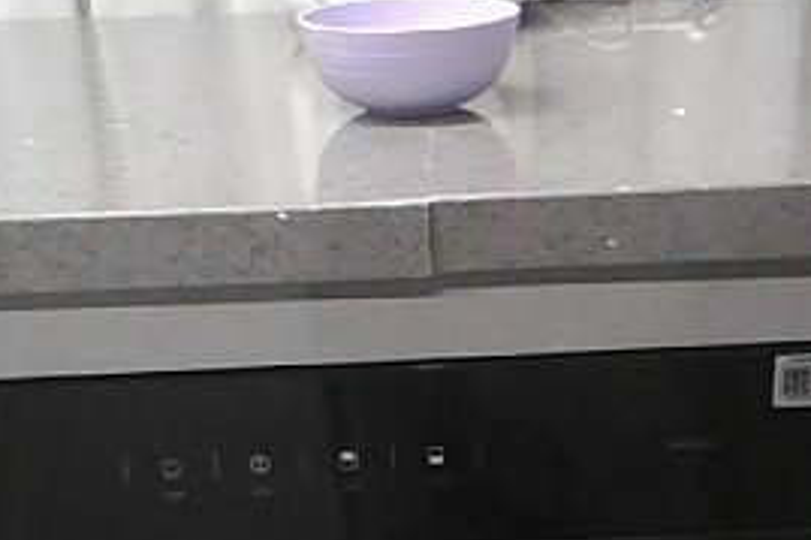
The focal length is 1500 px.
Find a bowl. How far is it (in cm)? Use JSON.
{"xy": [396, 52], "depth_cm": 85.2}
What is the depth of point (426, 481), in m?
0.81
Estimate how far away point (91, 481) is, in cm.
80.3
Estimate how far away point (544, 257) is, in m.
0.75
